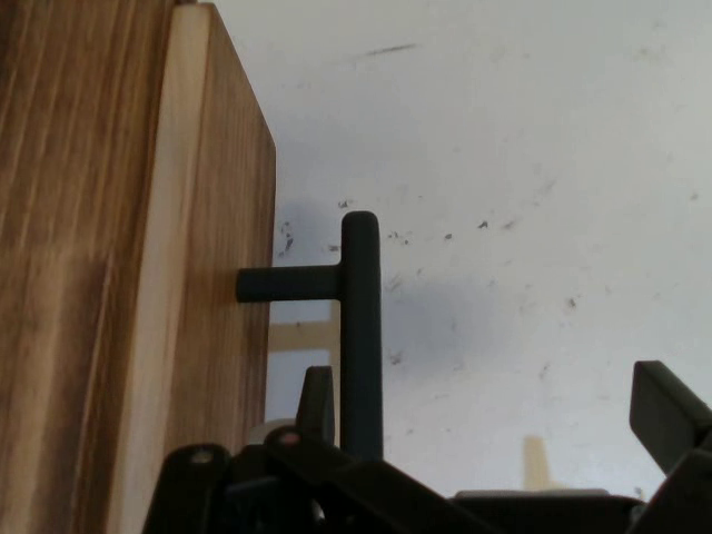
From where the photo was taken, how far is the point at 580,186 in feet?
1.087

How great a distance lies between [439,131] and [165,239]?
7.54 inches

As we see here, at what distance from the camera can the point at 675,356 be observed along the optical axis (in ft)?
0.958

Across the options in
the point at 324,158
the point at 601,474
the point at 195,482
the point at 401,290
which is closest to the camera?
the point at 195,482

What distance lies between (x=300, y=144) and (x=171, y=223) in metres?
0.167

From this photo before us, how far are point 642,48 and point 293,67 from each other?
0.190 m

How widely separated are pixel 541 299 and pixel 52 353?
210 mm

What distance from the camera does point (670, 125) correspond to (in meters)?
0.338

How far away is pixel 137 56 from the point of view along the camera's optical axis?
0.738 ft

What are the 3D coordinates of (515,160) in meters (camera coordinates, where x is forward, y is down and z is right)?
(0.342, -0.054, 0.081)

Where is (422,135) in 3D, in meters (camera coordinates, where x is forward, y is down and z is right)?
(0.357, -0.070, 0.035)

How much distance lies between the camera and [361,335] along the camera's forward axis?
0.243 meters

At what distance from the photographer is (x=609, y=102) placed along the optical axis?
0.348m

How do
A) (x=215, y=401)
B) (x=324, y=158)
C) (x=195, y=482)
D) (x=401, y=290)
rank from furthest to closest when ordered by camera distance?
(x=324, y=158), (x=401, y=290), (x=215, y=401), (x=195, y=482)

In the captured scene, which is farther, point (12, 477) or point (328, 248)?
point (328, 248)

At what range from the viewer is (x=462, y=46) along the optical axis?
14.84 inches

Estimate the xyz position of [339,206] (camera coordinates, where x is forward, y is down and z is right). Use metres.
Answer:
(0.346, -0.031, -0.009)

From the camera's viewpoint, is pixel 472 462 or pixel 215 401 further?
pixel 472 462

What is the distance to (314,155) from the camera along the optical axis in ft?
1.185

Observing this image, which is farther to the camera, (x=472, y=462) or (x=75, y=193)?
(x=472, y=462)

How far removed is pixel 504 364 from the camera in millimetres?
301

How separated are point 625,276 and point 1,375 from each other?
0.254m

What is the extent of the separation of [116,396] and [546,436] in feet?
0.595
